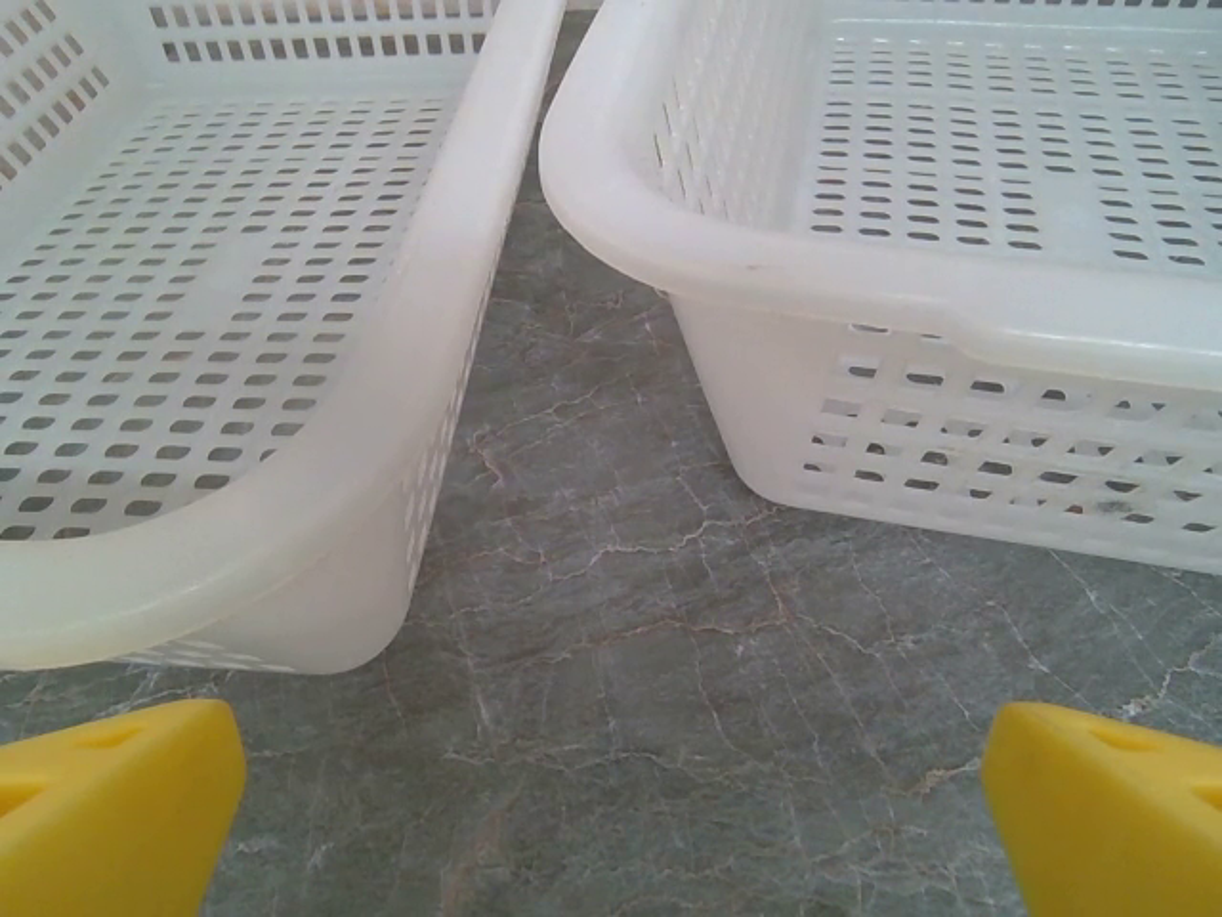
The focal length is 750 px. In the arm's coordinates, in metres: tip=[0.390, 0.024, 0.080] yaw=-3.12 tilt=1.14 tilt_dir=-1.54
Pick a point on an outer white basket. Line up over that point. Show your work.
Outer white basket: pixel (927, 220)
Where the gripper would land: (625, 860)
Gap right in the image ≈ 0.107 m
Gap up in the image ≈ 0.197 m
Image right, in the arm's axes = (cos(yaw), sin(yaw)) = (cos(-3.12), sin(-3.12)) = (-1.000, -0.022)
Image up, in the arm's axes = (-sin(yaw), cos(yaw)) = (0.022, -1.000)
Move = gap right × image right + gap up × image up = 0.107 × (-1.000, -0.022) + 0.197 × (0.022, -1.000) = (-0.103, -0.199) m
New position = tip + move = (0.390, 0.024) + (-0.103, -0.199) = (0.287, -0.175) m
Length of the move = √((-0.103)² + (-0.199)²) = 0.224 m
Lined up to begin with (within 0.02 m)? 0.224 ≥ 0.02, so no
